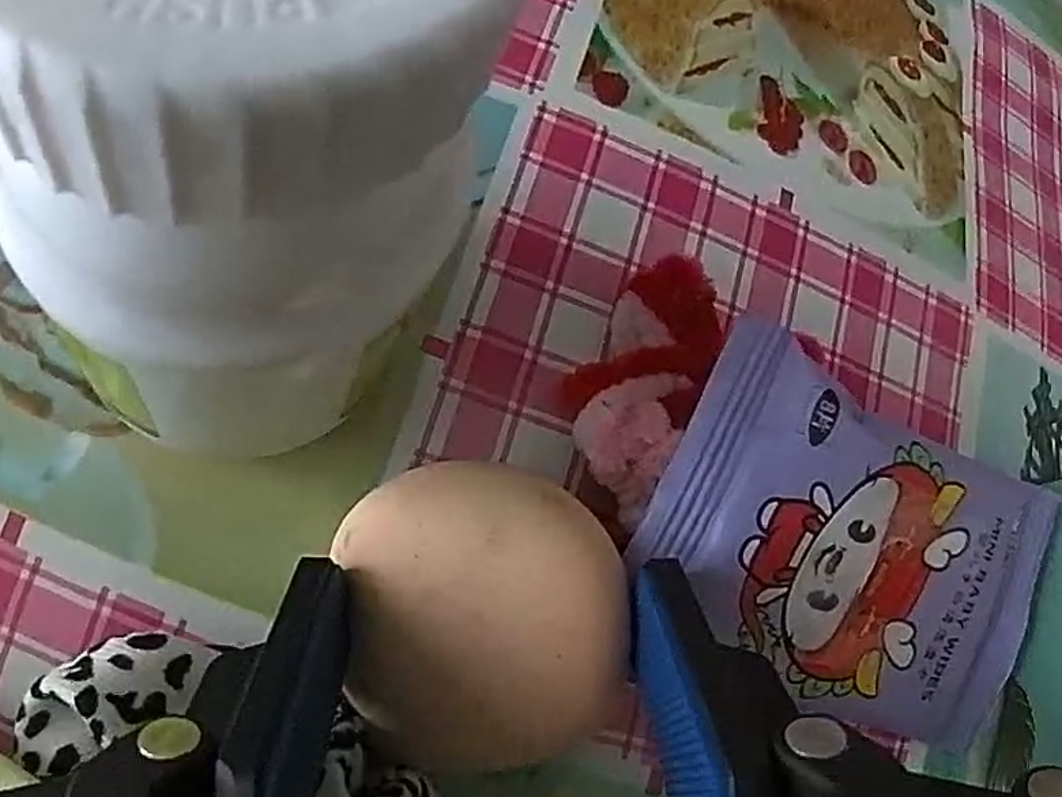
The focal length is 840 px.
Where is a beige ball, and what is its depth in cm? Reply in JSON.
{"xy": [488, 590], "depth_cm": 11.4}
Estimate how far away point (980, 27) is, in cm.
22.8
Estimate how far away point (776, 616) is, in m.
0.126
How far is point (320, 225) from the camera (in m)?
0.069
